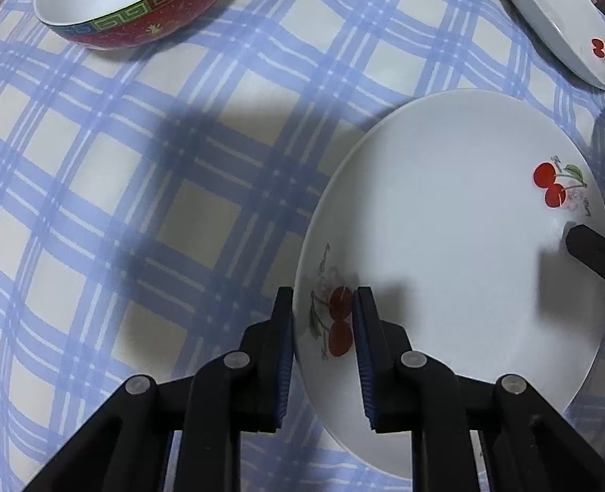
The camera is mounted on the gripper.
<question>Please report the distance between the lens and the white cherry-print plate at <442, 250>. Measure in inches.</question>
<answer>About 6 in.</answer>
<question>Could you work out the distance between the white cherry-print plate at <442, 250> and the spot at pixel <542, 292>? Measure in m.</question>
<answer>About 0.08 m.</answer>
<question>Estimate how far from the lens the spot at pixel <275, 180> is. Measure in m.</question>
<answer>The camera is 0.14 m from the spot at pixel <275, 180>.</answer>
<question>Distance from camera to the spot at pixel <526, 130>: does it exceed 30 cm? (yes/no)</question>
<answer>No</answer>
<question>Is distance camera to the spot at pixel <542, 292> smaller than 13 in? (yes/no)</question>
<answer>Yes</answer>
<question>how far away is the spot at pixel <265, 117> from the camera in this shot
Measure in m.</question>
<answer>It's about 0.14 m away.</answer>
